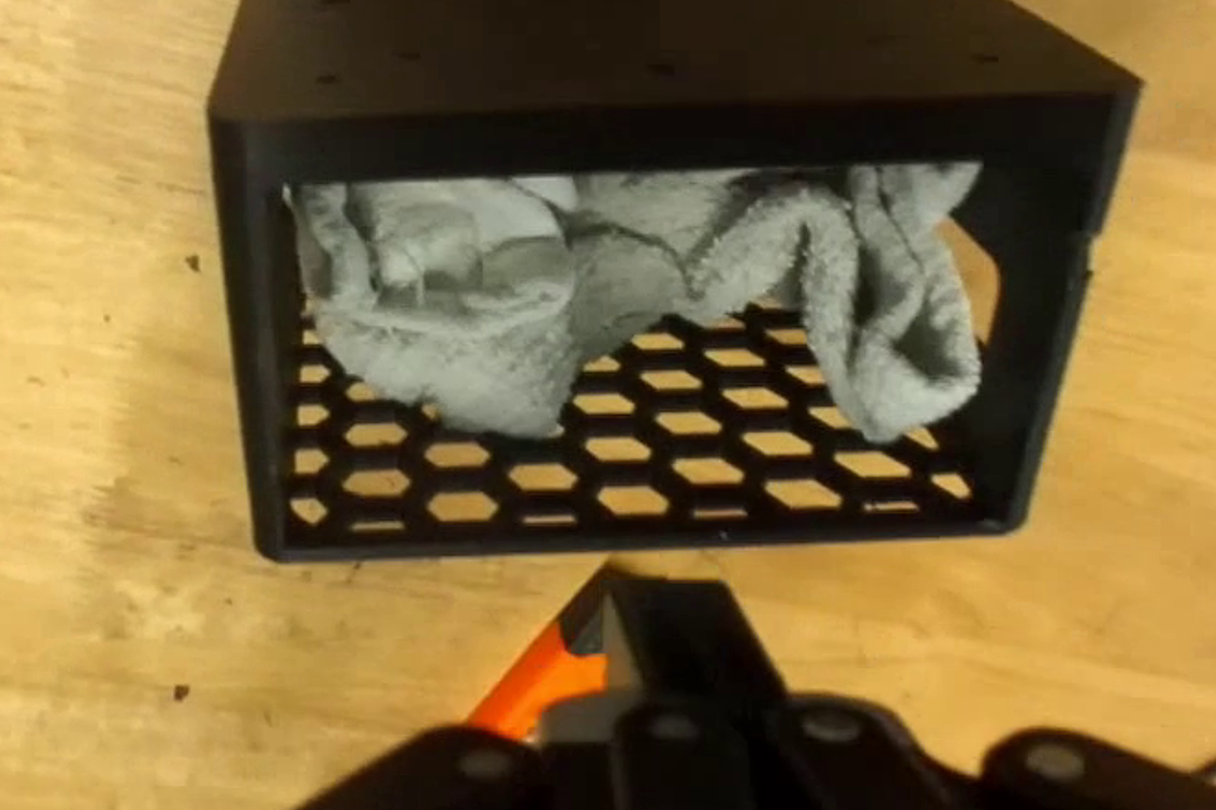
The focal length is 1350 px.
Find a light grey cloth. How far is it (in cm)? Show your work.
Pixel: (485, 280)
Edge pixels: (316, 321), (968, 300)
Apparent size = sqrt((968 - 316)^2 + (321 - 300)^2) = 652 px
Actual size: about 11.7 cm
Depth = focal length * actual size / apparent size = 1350 * 11.7 / 652 = 24.2 cm
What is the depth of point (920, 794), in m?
0.116
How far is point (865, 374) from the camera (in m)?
0.246
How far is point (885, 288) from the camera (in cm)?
24.7
